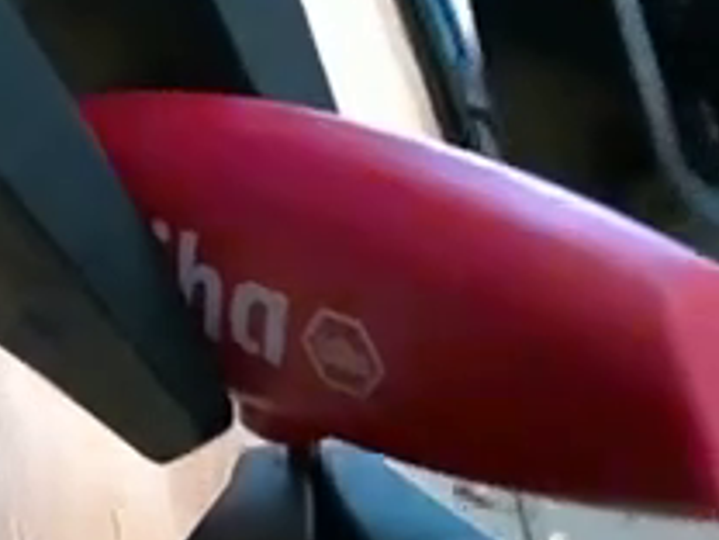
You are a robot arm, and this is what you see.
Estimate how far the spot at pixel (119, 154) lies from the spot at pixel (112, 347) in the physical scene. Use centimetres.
1.6 cm
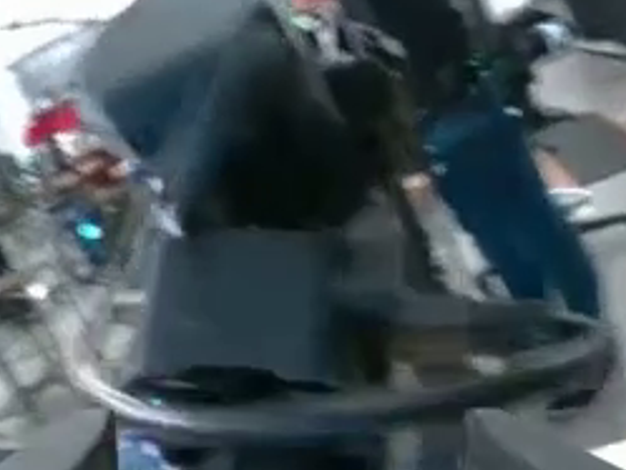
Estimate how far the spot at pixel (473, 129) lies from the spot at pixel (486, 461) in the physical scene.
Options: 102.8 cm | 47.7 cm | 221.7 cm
221.7 cm
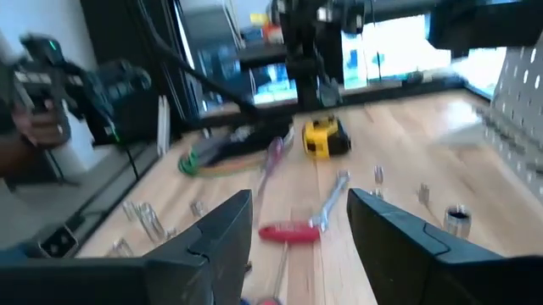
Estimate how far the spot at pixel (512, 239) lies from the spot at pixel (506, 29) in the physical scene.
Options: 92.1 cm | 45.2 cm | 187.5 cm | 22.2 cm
22.2 cm
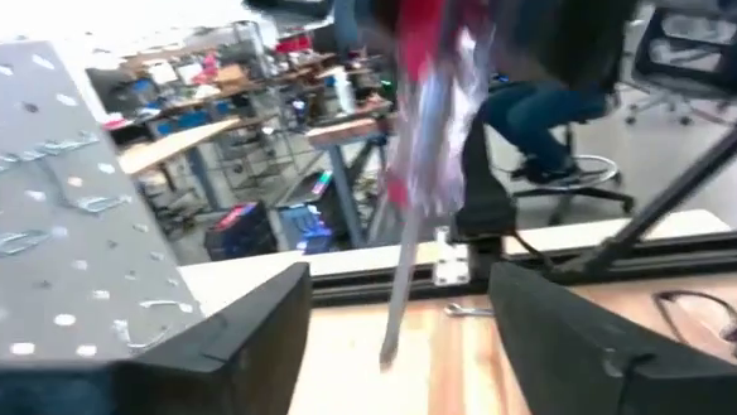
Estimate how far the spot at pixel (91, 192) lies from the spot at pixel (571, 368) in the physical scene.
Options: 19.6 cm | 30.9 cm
30.9 cm
